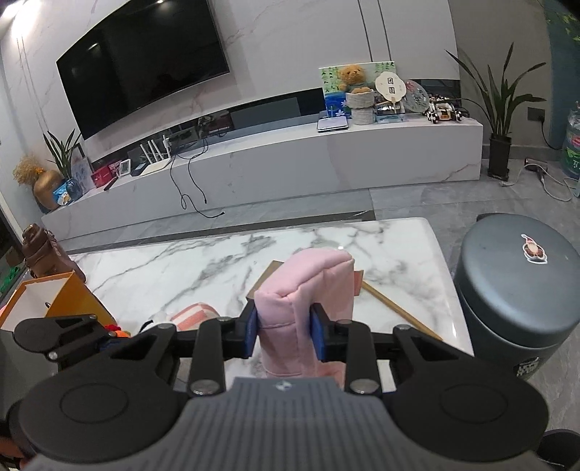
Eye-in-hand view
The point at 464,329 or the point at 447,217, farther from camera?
the point at 447,217

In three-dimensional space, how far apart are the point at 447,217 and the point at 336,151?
580 millimetres

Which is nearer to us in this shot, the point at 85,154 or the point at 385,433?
the point at 385,433

